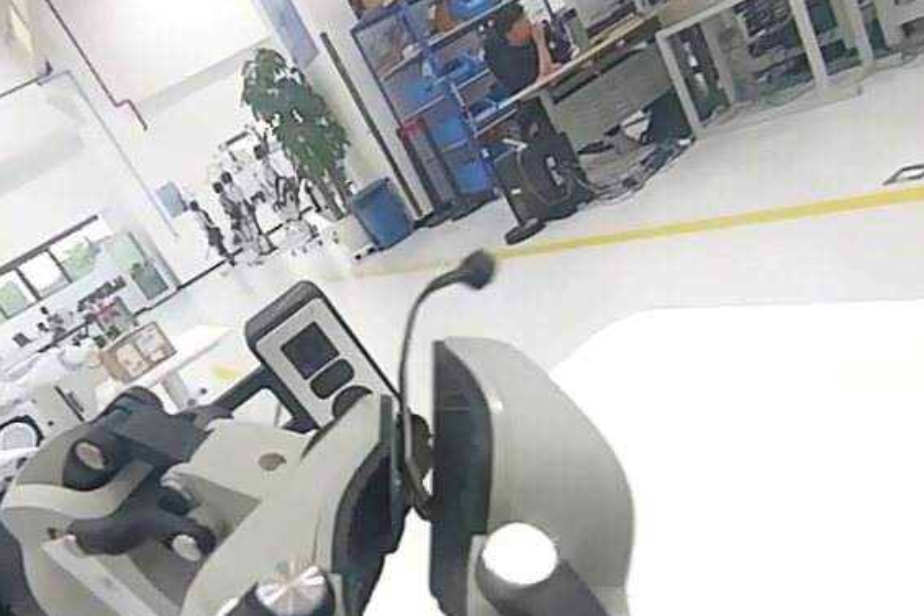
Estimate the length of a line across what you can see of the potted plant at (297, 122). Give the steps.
Real span ≈ 126.6 cm
Edge pixels: (250, 59), (352, 194)
Span in pixels = √((352 - 250)² + (194 - 59)²) = 169 px
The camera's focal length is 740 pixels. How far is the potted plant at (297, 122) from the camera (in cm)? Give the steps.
Distance from the camera = focal length · real span / span in pixels = 740 · 126.6 / 169 = 554.3 cm
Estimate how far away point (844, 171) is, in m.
2.627
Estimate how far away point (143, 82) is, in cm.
649.5
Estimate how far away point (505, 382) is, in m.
0.112
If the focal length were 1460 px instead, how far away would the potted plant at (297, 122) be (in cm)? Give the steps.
Distance from the camera = focal length · real span / span in pixels = 1460 · 126.6 / 169 = 1093.7 cm
